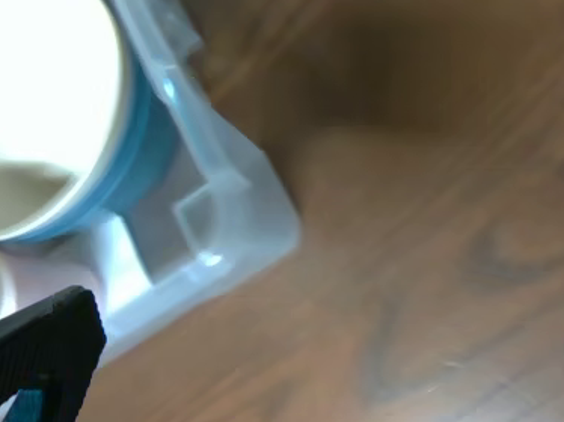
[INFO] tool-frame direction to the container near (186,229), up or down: down
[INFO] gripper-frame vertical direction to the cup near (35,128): down
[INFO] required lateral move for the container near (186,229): left
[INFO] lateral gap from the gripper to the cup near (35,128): left: 21.3 cm
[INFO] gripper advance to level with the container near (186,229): 20.9 cm
